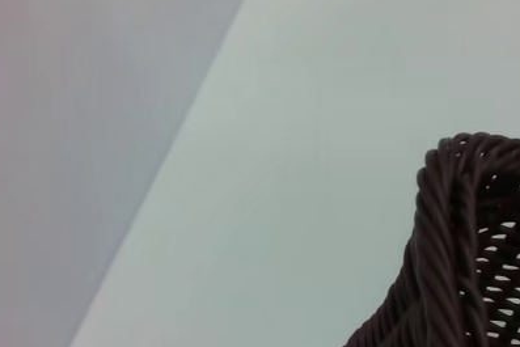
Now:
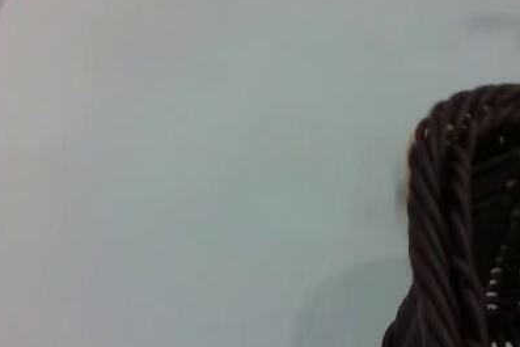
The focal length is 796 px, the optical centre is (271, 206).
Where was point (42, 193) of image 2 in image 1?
[260, 175]
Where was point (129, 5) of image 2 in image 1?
[339, 14]
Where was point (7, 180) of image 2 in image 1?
[231, 163]
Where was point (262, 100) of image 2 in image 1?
[459, 98]
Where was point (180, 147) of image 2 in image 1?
[380, 139]
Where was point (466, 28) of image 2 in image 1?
out of view
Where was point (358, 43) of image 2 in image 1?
out of view
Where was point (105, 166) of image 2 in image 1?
[314, 154]
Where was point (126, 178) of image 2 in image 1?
[331, 165]
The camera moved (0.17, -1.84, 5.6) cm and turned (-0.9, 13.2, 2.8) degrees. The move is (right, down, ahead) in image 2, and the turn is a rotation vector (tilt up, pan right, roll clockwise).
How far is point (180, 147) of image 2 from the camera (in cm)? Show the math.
Same point in image 1: (380, 139)
Lens distortion: small
Without the rotation = (380, 139) rotated by (0.9, -13.2, -2.8) degrees = (192, 126)
Parallax in y = 126 − 147 = -21 px
Pixels from centre = 126 − 206 = -80 px
Depth = (focal length × move down − pixels from centre × move ahead) ÷ parallax = (796 × (-1.84) − (-80) × 5.6) ÷ (-21) = (-1464.64 − (-448)) ÷ (-21) = -1016.64 ÷ (-21) = 48.4 cm
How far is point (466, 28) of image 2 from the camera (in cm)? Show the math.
Same point in image 1: out of view, so can't triangulate
Depth by eye ≈ 52.8 cm
